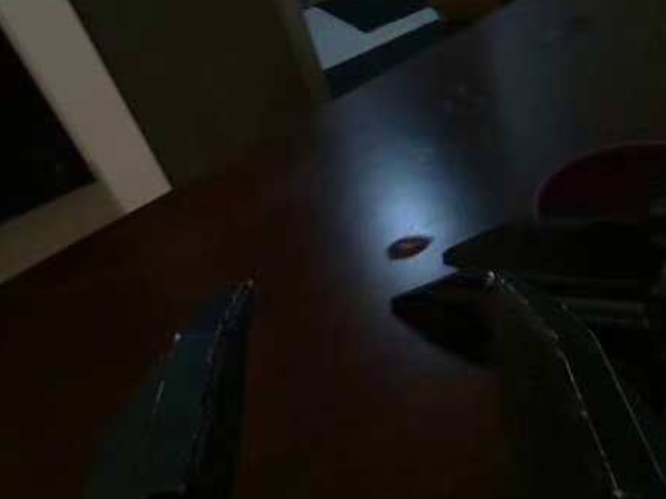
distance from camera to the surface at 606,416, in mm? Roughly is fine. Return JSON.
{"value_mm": 75}
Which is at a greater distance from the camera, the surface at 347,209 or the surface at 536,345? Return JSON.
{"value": "surface at 347,209"}
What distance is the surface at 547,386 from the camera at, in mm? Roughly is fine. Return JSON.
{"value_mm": 86}
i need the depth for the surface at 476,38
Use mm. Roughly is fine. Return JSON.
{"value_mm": 635}
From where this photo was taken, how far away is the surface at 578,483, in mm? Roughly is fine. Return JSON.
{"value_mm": 77}
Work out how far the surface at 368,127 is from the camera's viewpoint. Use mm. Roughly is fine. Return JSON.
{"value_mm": 554}
